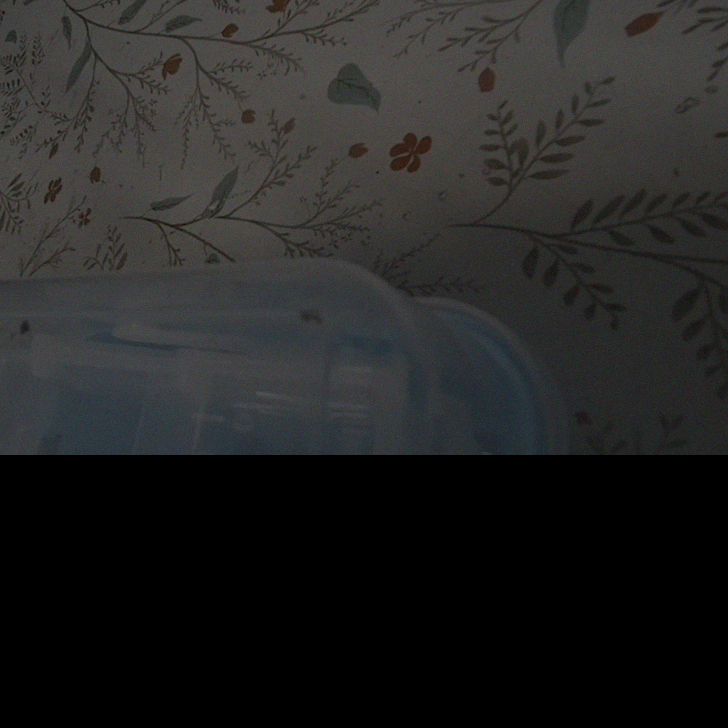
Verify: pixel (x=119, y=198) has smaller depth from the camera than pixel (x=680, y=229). No
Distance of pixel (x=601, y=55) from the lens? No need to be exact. 0.23 m
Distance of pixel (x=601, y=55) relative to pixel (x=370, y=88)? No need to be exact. 0.09 m
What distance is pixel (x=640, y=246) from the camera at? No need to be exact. 0.20 m
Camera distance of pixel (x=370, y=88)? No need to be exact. 0.27 m
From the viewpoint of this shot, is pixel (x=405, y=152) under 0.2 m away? No
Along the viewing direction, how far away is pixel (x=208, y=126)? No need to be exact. 0.31 m
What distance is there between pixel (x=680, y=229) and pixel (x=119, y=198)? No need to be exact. 0.26 m
